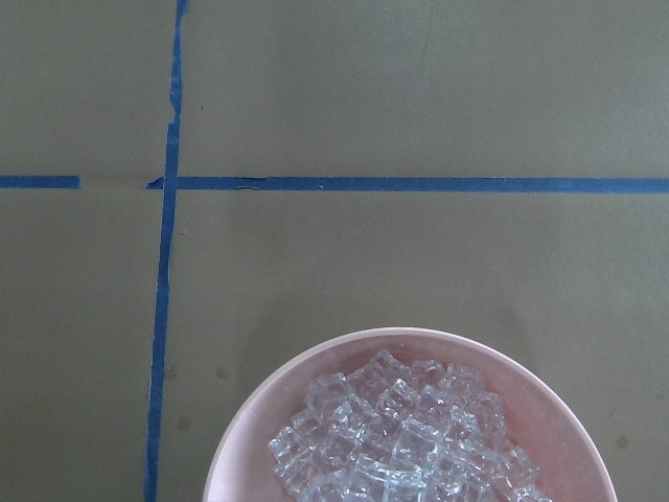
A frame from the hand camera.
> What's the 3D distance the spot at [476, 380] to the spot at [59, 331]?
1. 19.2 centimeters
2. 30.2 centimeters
2. 30.2 centimeters
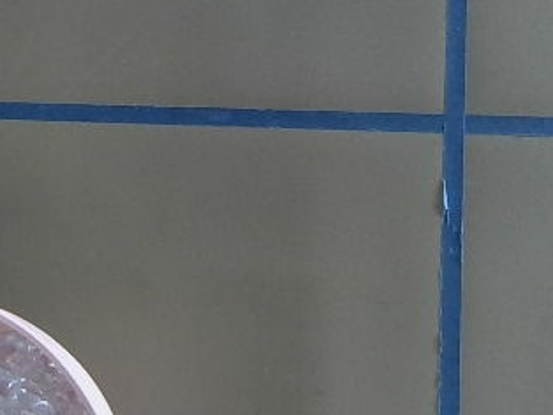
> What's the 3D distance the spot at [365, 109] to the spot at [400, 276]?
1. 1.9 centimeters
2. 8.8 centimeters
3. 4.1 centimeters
2. 8.8 centimeters
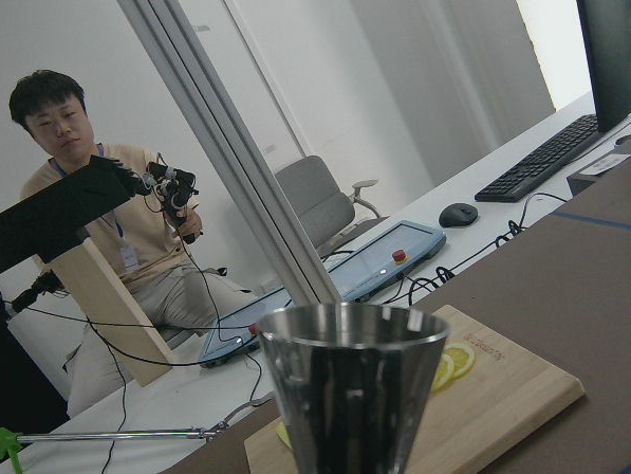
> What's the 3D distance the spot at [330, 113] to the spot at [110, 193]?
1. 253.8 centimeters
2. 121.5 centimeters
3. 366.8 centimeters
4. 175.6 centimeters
4. 175.6 centimeters
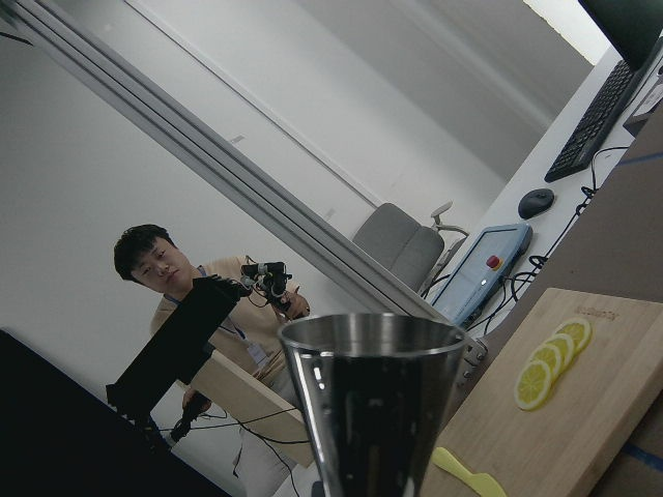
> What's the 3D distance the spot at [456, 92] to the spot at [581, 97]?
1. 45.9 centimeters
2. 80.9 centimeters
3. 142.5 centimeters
3. 142.5 centimeters
